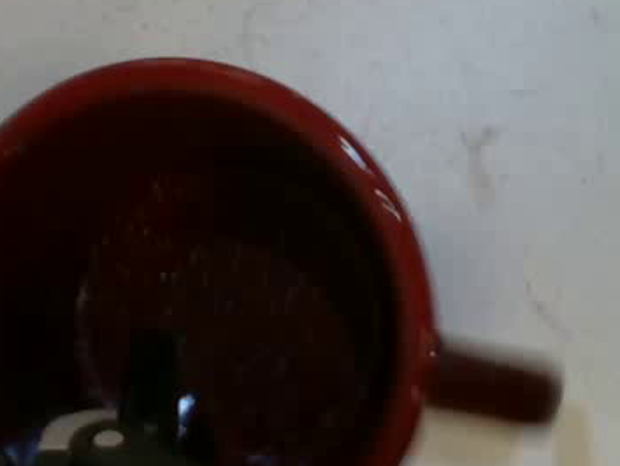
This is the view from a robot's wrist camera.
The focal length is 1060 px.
Q1. How far is the red mug at pixel (169,278) from me, looking through this camera?
A1. Approx. 26.5 cm.

Q2. Give me the range from the camera to pixel (120,289).
A2. Approx. 26.6 cm.

Q3. So how far is the red mug at pixel (169,278) from pixel (454,125)?
A3. Approx. 8.5 cm.

Q4. How far off is pixel (320,250) from whoever took this picture?
A4. Approx. 26.0 cm.

Q5. What is the distance between the camera and pixel (302,36)?
A5. Approx. 28.8 cm.

Q6. depth from camera for pixel (294,326)
A6. Approx. 26.4 cm.

Q7. Give an estimate of the distance between pixel (120,289) and pixel (76,356).
A7. Approx. 2.0 cm.

